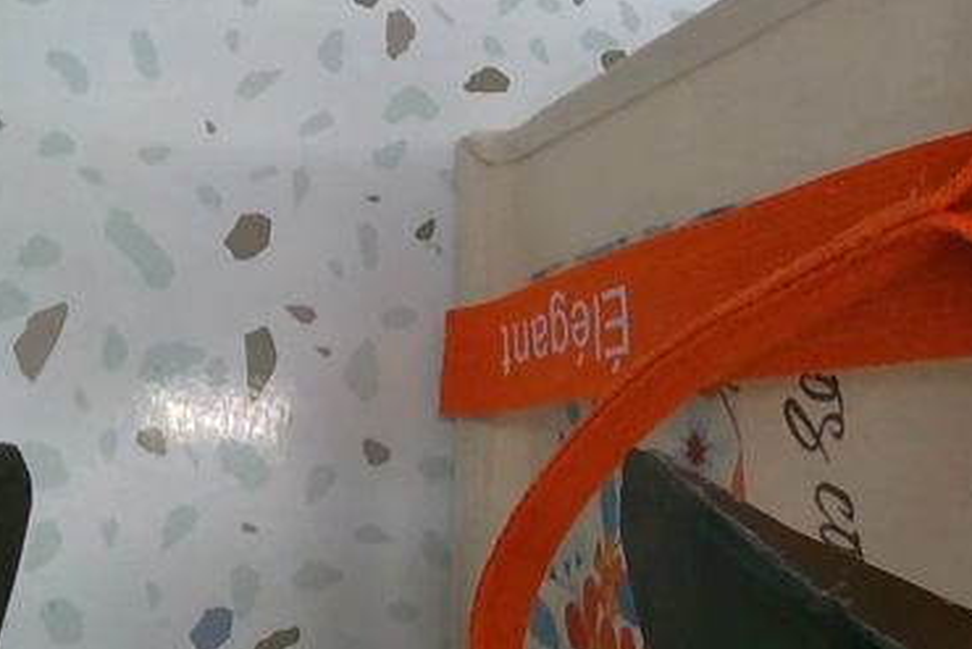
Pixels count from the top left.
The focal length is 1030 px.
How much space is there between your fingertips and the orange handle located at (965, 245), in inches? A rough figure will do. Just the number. 4
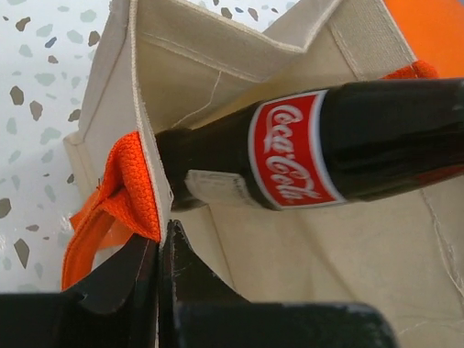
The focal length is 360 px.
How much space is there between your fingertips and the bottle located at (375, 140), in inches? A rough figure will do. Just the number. 4
